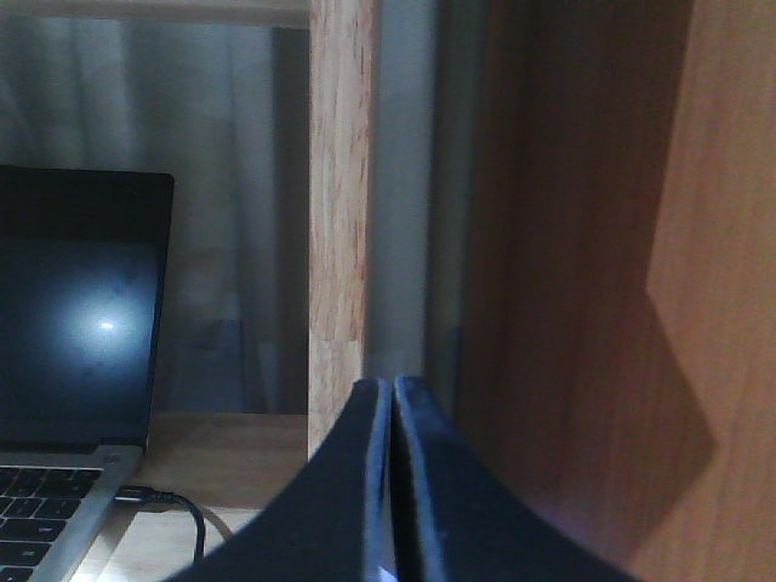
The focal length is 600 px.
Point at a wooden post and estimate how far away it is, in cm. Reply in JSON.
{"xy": [340, 218], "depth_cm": 22.6}
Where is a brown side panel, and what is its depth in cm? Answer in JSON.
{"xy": [606, 278], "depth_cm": 37.1}
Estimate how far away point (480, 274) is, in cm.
63.1
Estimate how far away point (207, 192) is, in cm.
60.8
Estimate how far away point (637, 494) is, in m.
0.346
